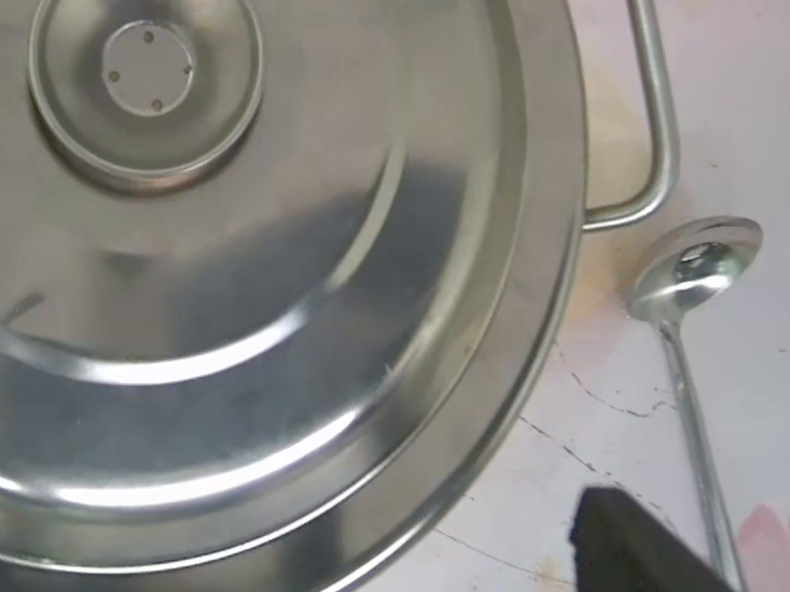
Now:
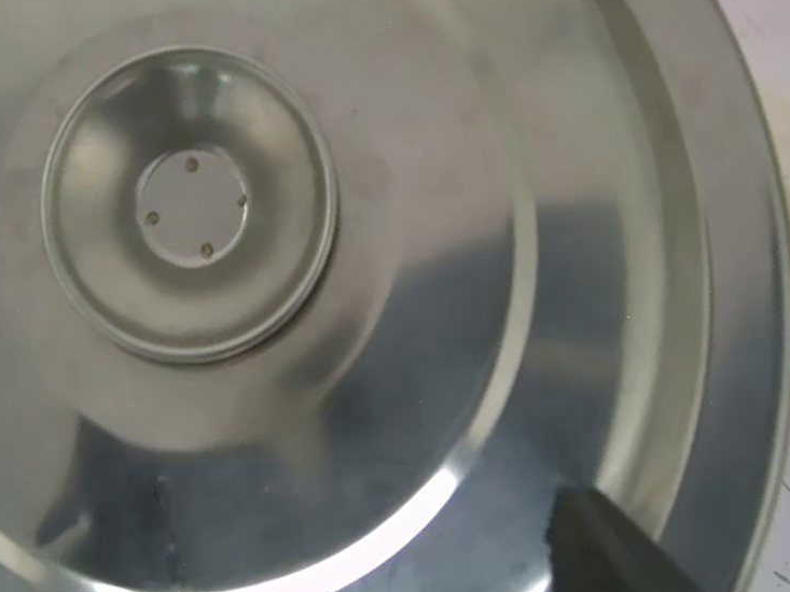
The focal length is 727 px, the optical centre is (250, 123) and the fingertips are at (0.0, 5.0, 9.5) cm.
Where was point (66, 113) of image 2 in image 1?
out of view
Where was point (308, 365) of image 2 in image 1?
[223, 206]
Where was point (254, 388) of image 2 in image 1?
[179, 217]
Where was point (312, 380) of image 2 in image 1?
[224, 217]
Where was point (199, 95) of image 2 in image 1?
out of view
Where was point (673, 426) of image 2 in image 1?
[480, 299]
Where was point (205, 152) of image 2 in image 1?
[161, 27]
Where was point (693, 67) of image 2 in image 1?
[532, 10]
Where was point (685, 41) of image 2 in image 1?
out of view
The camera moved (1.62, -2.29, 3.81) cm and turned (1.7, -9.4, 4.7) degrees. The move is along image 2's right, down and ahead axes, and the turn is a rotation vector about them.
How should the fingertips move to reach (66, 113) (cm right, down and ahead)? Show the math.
Match in image 1: out of view, so can't triangulate
Depth ≈ 16.0 cm
Right of the camera = (x - centre x) * depth / focal length = (66 - 250) * 16.0 / 727 = -4.0 cm
Down from the camera = (y - centre y) * depth / focal length = (113 - 123) * 16.0 / 727 = -0.2 cm
From the fingertips = (right, down, depth) - fingertips = (-4.0, -0.2, 16.0) - (0.0, 5.0, 9.5) = (-4.0, -5.2, 6.5) cm
Would the fingertips close on that exact spot? no
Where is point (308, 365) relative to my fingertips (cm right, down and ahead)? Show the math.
Match in image 1: (223, 206)
Lens distortion: small
Corrected for the turn = (223, 206) rotated by (-1.7, 9.4, -4.7) degrees = (351, 226)
Shift in y = 226 - 365 = -139 px
Pixels from centre = 226 - 123 = 103 px
Depth = (focal length * move down - pixels from centre * move ahead) / shift = (727 * (-2.29) - 103 * 3.81) / (-139) = (-1664.83 - 392.43) / (-139) = -2057.26 / (-139) = 14.8 cm
Right of the camera ≈ 1.2 cm
Down from the camera ≈ 4.6 cm
From the fingertips = (right, down, depth) - fingertips = (1.2, 4.6, 14.8) - (0.0, 5.0, 9.5) = (1.2, -0.4, 5.3) cm
Would the fingertips close on that exact spot? no
